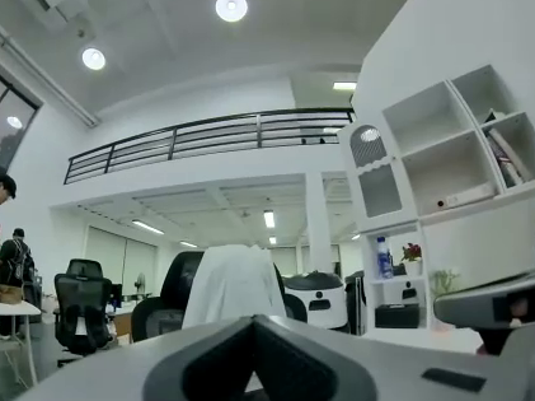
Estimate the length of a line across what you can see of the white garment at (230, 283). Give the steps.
Real size: about 24.4 cm
Edges: (190, 288), (277, 278)
Apparent size = sqrt((277 - 190)^2 + (288 - 278)^2) = 88 px
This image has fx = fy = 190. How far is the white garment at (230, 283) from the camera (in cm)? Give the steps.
Distance from the camera = focal length * real size / apparent size = 190 * 24.4 / 88 = 52.7 cm
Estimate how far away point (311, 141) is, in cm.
291.2
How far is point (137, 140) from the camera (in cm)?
334.6
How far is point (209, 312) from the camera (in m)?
0.447
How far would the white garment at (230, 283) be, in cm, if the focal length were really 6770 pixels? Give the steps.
Distance from the camera = focal length * real size / apparent size = 6770 * 24.4 / 88 = 1877.1 cm
